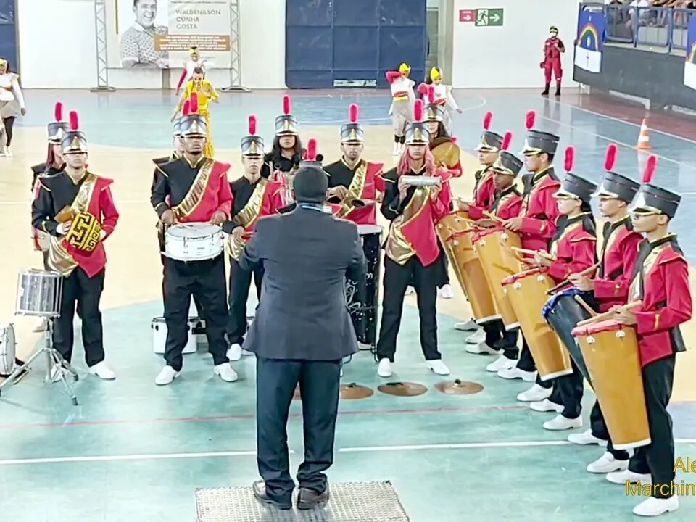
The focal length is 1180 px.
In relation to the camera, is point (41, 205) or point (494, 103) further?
point (494, 103)

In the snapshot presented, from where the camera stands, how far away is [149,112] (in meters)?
30.9

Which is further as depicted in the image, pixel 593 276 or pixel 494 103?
pixel 494 103

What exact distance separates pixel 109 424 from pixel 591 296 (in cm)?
388

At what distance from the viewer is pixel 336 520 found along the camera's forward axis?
6.83 metres

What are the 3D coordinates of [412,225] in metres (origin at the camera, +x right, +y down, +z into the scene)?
(0.56, -0.30, 10.16)

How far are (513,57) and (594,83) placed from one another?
441cm

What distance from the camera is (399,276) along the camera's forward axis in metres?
10.2

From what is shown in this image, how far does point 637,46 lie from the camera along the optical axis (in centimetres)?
3334

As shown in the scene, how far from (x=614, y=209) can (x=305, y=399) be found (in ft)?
8.39

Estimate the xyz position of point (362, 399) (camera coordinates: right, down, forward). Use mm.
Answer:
(119, 1174, 9972)

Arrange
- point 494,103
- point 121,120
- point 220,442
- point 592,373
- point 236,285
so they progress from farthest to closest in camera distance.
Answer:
point 494,103 → point 121,120 → point 236,285 → point 220,442 → point 592,373

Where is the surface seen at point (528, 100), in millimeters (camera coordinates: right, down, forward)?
(5321, -4744, 34895)

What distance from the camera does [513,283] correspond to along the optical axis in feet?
29.3

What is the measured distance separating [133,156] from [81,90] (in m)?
15.3

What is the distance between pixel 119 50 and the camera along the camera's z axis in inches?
1478

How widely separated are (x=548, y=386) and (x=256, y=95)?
1078 inches

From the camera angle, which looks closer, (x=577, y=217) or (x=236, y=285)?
(x=577, y=217)

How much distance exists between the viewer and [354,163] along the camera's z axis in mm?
10846

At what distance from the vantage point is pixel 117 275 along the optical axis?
45.8ft

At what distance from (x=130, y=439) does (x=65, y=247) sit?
72.4 inches

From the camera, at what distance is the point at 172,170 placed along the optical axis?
1021cm

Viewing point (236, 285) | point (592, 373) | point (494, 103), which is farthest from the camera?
point (494, 103)
